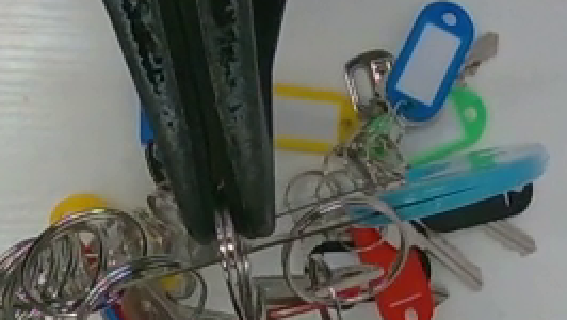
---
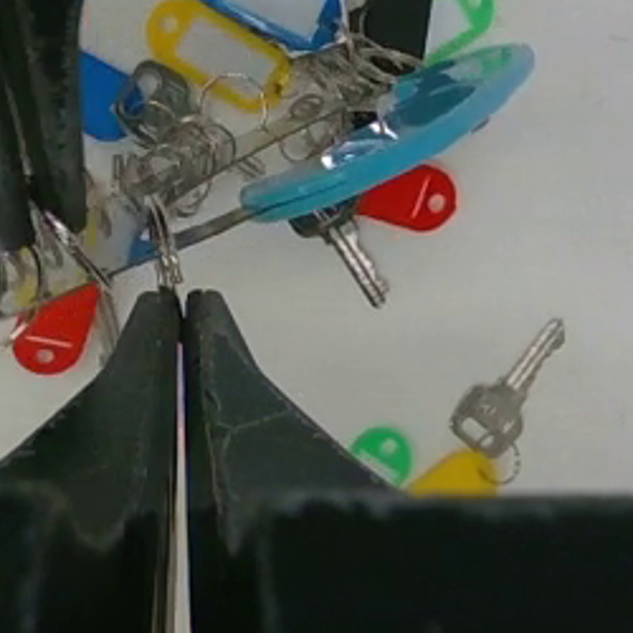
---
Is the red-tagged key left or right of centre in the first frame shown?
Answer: right
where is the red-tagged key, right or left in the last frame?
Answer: right
